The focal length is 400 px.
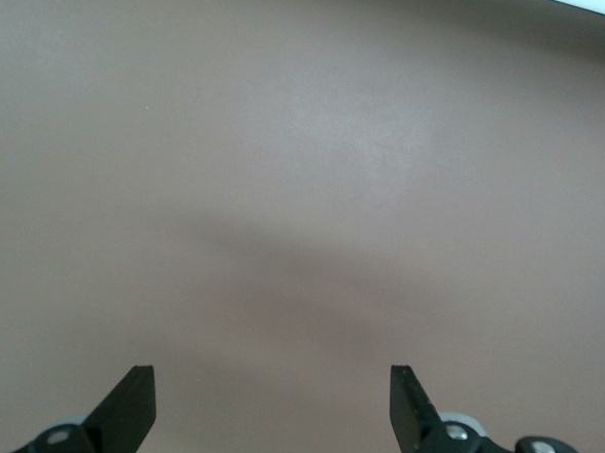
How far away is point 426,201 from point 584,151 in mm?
215

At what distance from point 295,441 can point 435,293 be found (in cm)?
30.6

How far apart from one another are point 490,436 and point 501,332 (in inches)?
6.13

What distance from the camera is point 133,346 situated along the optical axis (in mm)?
607

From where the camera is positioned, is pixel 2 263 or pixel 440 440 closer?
pixel 440 440

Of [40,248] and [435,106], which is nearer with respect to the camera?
[435,106]

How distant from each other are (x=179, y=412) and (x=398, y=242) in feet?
1.38

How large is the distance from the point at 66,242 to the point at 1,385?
10.43 inches

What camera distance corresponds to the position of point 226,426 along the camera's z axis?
609mm

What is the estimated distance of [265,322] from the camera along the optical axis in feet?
1.92

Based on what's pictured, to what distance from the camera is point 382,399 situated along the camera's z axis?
585 millimetres

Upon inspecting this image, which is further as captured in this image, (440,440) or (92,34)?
(92,34)

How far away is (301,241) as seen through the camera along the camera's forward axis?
0.57 metres

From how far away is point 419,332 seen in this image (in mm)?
569

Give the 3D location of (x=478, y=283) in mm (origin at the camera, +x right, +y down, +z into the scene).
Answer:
(245, 79, 556)

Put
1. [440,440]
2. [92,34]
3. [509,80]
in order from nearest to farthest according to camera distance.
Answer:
[440,440] < [509,80] < [92,34]

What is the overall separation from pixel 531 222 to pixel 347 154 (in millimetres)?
265

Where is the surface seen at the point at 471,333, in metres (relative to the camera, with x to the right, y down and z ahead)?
(0.238, 0.150, 0.564)

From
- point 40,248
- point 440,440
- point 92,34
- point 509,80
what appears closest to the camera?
point 440,440

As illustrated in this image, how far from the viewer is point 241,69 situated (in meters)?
0.55

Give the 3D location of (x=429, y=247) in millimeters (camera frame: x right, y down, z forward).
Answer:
(176, 29, 556)

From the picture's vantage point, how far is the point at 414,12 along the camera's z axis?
20.63 inches

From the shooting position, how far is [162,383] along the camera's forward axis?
0.61 m
